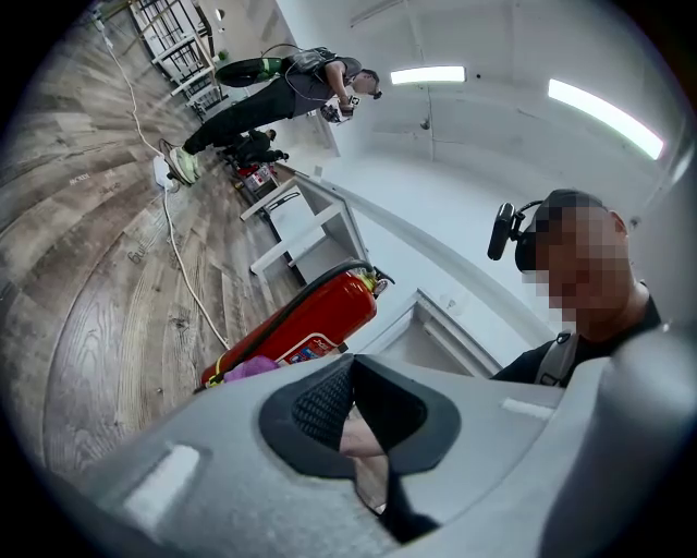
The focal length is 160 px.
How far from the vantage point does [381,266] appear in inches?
68.73

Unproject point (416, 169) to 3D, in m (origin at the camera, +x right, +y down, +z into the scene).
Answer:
(1.104, -1.760, 2.343)

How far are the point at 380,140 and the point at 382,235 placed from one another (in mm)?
2694

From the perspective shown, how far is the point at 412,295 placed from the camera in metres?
0.932

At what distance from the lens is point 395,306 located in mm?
1469

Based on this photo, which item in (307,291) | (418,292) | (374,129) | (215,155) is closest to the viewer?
(307,291)

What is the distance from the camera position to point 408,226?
180.4 centimetres

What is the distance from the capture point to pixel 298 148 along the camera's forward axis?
4971 mm

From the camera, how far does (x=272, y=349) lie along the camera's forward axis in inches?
9.49

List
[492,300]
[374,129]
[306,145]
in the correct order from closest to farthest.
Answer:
[492,300] < [374,129] < [306,145]

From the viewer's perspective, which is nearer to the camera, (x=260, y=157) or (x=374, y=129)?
(x=260, y=157)

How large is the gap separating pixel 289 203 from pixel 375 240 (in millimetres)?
2310

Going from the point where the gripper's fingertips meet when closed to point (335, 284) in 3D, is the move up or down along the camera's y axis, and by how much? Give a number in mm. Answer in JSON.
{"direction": "up", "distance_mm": 39}

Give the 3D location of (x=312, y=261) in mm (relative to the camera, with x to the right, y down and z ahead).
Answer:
(-486, -194, 2101)

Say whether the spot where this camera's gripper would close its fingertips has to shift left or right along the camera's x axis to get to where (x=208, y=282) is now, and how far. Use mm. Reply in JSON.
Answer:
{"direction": "left", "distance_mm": 505}

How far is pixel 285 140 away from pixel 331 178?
3.939 metres

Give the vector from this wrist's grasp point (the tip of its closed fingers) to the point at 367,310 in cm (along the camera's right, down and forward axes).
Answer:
(2.2, 0.4, 16.5)

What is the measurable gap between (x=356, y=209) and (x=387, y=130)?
2.151 m

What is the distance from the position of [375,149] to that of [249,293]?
4038mm

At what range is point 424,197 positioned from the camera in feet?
6.358

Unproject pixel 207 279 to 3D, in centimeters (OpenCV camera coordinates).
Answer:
(-50.5, 1.3, 48.1)

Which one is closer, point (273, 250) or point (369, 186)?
point (273, 250)

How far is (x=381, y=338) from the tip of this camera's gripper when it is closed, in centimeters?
133.7

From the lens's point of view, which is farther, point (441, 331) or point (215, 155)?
point (215, 155)

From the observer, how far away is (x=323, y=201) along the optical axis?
1119 mm

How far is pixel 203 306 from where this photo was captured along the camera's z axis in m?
0.389

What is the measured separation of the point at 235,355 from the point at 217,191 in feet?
5.359
